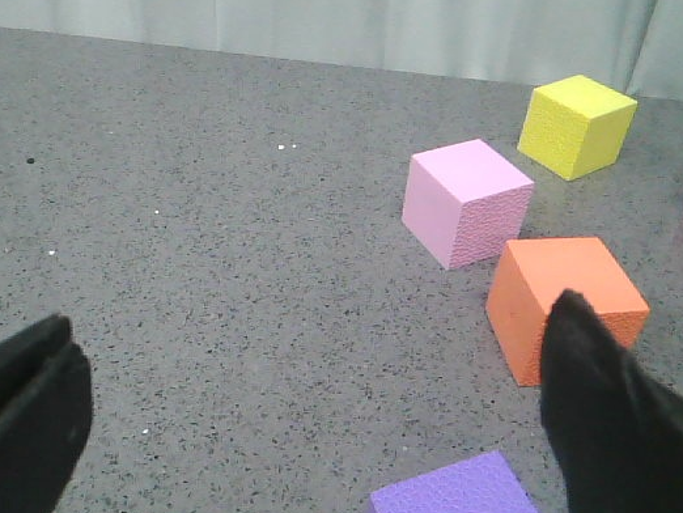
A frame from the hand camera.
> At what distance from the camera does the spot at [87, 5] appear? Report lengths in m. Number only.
0.691
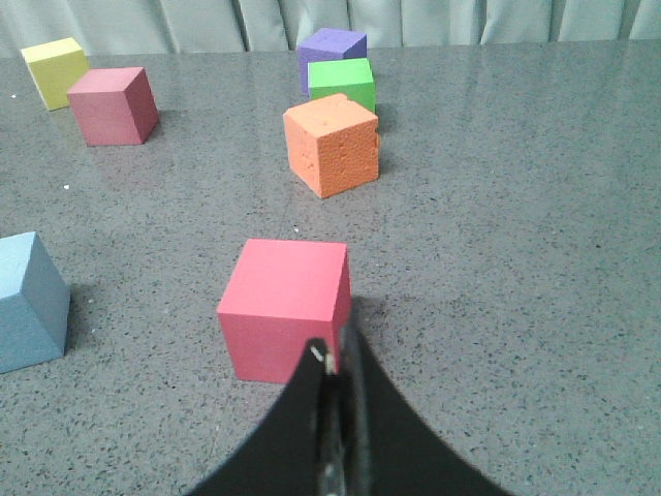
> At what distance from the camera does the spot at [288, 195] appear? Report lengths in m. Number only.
0.449
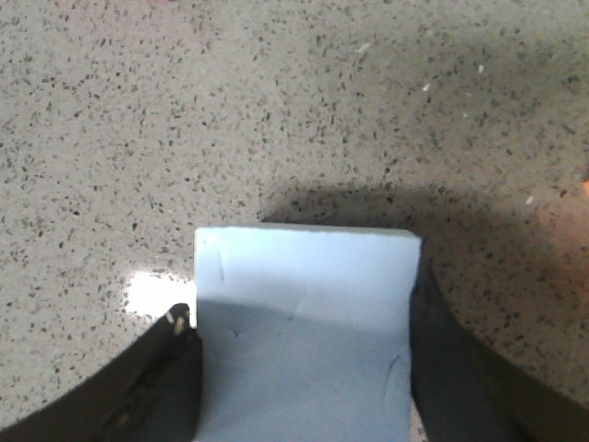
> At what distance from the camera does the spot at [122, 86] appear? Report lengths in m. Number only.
0.191
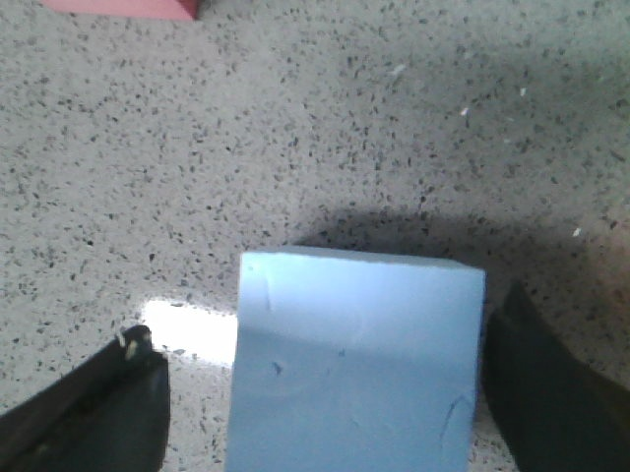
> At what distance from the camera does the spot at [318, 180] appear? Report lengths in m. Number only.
0.181
